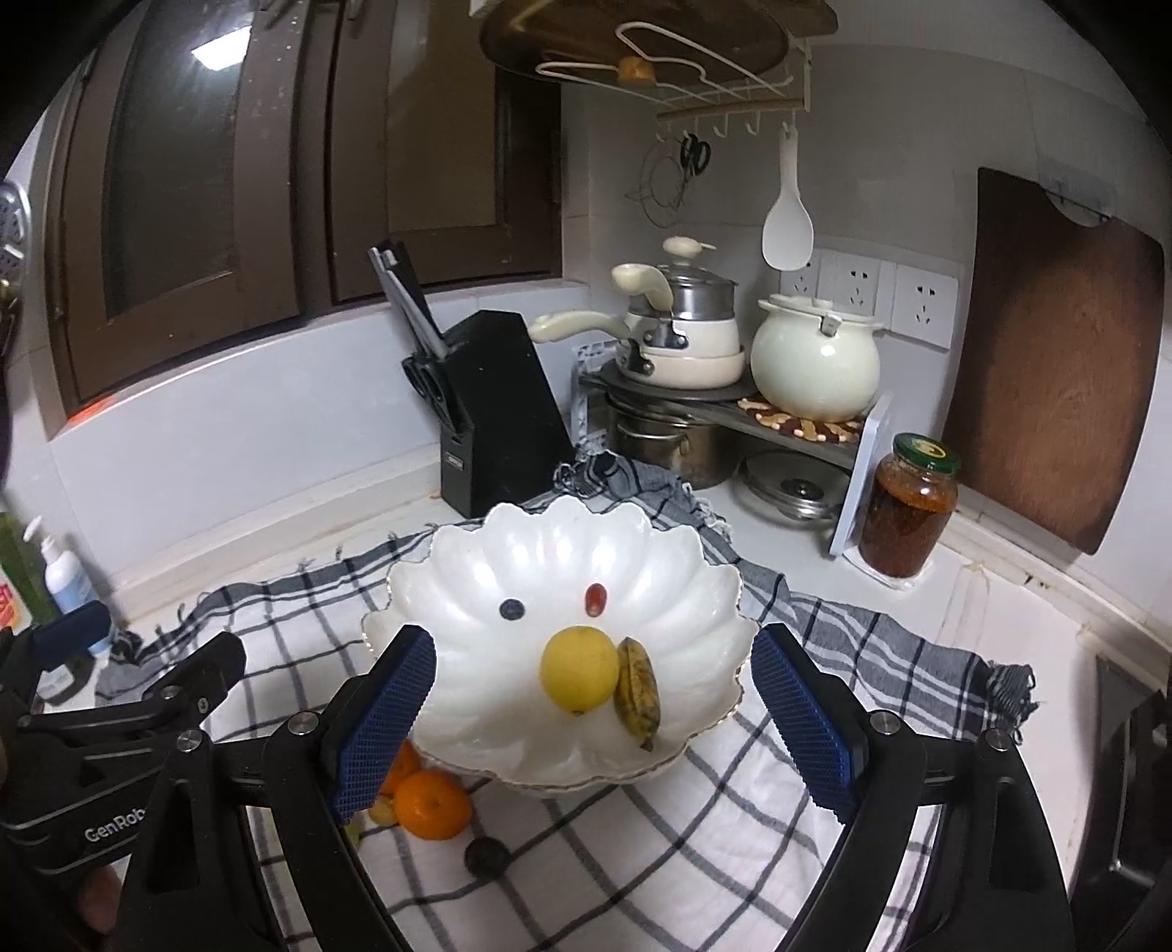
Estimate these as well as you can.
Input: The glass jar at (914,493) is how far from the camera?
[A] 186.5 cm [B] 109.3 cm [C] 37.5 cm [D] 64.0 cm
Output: [C] 37.5 cm
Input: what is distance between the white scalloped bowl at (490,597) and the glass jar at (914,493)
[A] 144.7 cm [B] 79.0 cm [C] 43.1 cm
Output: [C] 43.1 cm
